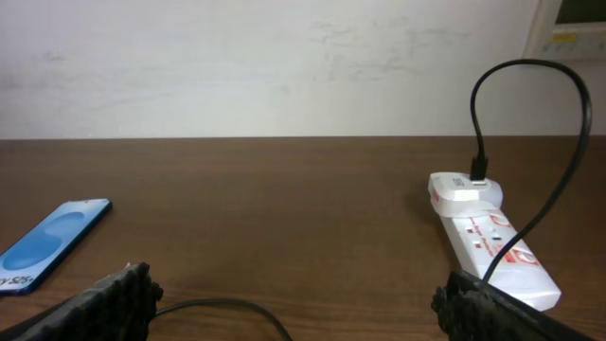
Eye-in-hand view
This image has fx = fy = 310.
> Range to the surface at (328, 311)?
28 centimetres
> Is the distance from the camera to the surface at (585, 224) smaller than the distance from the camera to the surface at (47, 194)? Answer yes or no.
yes
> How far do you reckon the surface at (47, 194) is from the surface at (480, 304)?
60 centimetres
